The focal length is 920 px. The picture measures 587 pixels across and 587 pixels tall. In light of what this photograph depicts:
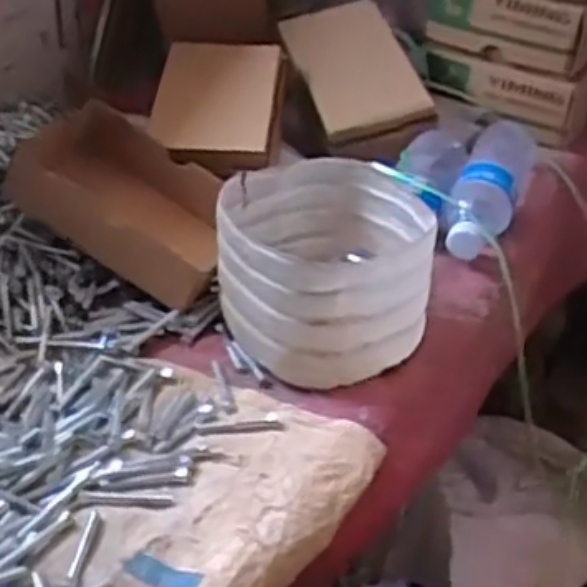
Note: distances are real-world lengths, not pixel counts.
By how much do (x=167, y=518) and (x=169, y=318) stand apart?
213mm

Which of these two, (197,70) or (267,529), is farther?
(197,70)

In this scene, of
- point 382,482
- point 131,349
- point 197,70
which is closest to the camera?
point 382,482

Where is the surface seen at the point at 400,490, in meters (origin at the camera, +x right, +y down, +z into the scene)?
(0.079, 0.145, 0.678)

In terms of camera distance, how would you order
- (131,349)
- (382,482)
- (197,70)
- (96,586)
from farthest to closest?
(197,70) → (131,349) → (382,482) → (96,586)

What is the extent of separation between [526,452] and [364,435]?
57.8 centimetres

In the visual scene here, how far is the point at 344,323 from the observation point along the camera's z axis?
26.58 inches

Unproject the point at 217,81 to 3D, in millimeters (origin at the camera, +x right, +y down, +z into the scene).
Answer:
(-87, -242, 1048)

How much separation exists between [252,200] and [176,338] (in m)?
0.131

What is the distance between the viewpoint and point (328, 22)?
3.758 feet

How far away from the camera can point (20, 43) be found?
40.78 inches

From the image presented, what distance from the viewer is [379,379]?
72.4cm

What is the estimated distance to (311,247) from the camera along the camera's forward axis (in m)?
0.833

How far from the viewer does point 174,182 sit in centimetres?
87.2

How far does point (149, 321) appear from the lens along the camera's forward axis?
0.771 meters

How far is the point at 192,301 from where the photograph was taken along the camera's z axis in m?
0.777

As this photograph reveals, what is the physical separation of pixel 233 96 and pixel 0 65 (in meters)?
0.258

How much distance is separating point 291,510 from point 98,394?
0.179 meters

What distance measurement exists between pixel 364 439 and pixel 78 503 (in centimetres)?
20.4

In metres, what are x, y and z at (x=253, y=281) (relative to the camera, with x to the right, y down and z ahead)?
(-0.030, -0.009, 0.688)

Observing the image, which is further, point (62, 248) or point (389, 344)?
point (62, 248)

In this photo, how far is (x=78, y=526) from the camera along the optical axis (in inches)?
23.20
